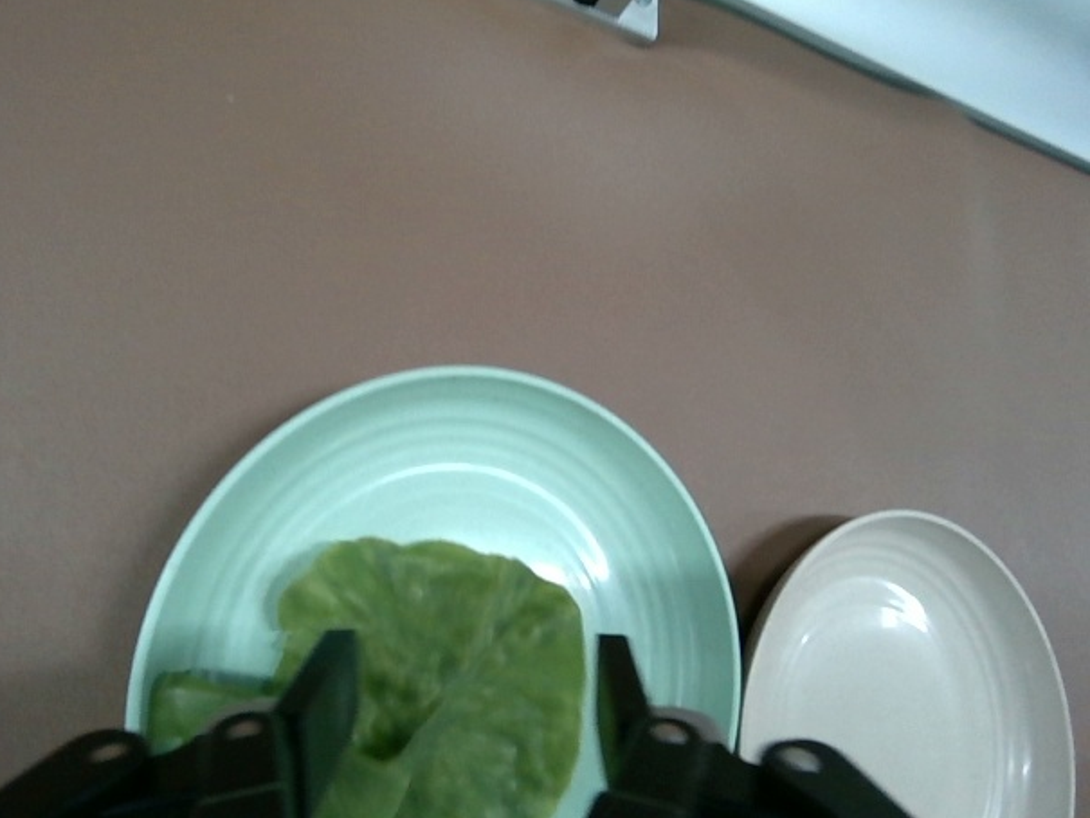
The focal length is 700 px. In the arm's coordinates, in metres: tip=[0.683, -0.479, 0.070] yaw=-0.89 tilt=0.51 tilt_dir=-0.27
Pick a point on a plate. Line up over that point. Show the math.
Plate: pixel (903, 654)
Spot straight below the gripper: (429, 668)
Gap right in the image ≈ 0.245 m
Gap up in the image ≈ -0.017 m
Image right, in the arm's axes = (cos(yaw), sin(yaw)) = (cos(-0.89), sin(-0.89)) = (0.629, -0.777)
Image up, in the arm's axes = (-sin(yaw), cos(yaw)) = (0.777, 0.629)
Move = gap right × image right + gap up × image up = 0.245 × (0.629, -0.777) + (-0.017) × (0.777, 0.629) = (0.141, -0.201) m
New position = tip + move = (0.683, -0.479) + (0.141, -0.201) = (0.824, -0.680) m
Distance to move = √(0.141² + (-0.201)²) = 0.246 m
Lined up before moving (within 0.02 m)? 0.246 ≥ 0.02, so no
